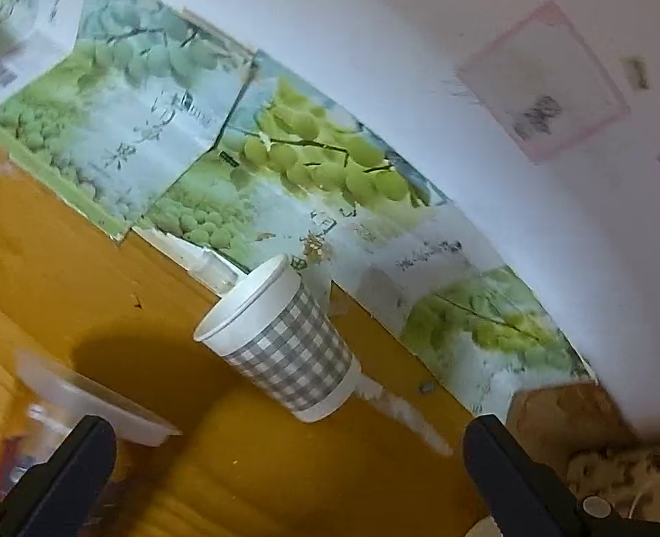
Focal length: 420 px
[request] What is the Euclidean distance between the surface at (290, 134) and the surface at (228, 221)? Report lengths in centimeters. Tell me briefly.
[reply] The distance separating the surface at (290, 134) and the surface at (228, 221) is roughly 7.6 centimeters.
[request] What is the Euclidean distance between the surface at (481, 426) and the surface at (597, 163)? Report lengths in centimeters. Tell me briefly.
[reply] The distance separating the surface at (481, 426) and the surface at (597, 163) is roughly 18.0 centimeters.
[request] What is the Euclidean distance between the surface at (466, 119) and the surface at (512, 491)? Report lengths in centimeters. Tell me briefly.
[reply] The distance separating the surface at (466, 119) and the surface at (512, 491) is roughly 19.5 centimeters.
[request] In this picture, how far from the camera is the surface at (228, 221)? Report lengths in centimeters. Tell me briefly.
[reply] In this image, the depth of the surface at (228, 221) is roughly 29.0 centimeters.
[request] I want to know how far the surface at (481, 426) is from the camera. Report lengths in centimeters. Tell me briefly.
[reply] The estimated depth of the surface at (481, 426) from the camera is 9.8 centimeters.
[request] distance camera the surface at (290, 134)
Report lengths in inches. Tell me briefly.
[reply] Relative to the camera, the surface at (290, 134) sits at a depth of 10.8 inches.
